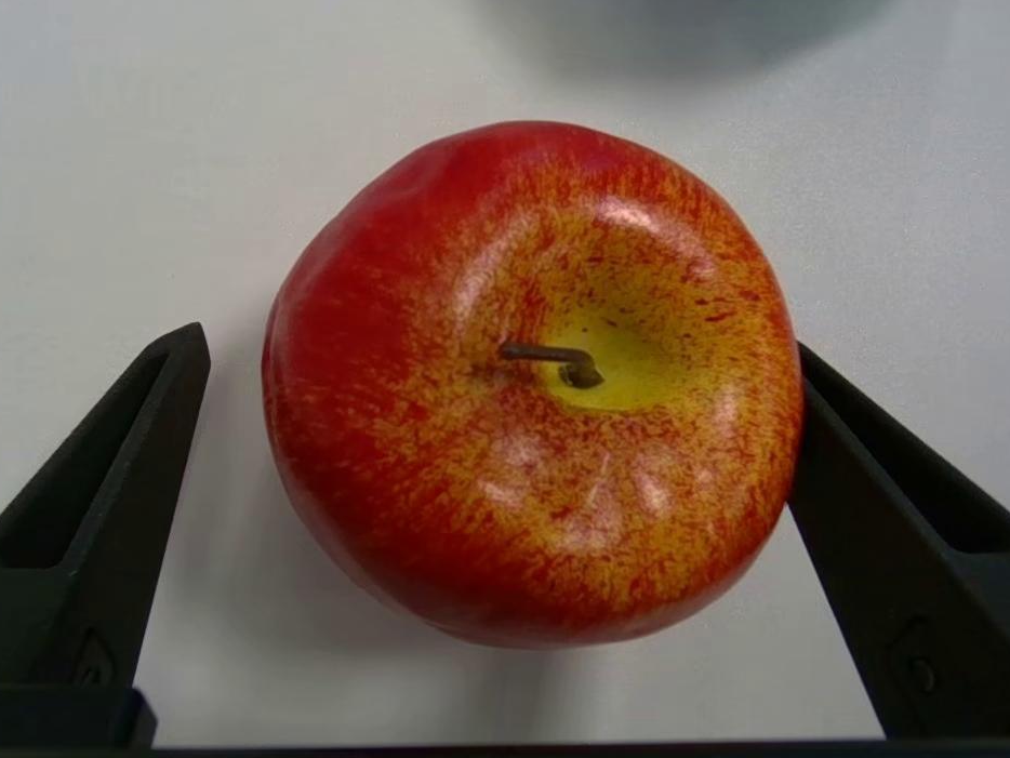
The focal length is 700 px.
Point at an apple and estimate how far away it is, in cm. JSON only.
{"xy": [534, 372], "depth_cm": 8.4}
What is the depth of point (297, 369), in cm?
8.3
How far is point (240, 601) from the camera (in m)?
0.14
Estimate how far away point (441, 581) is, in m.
0.08
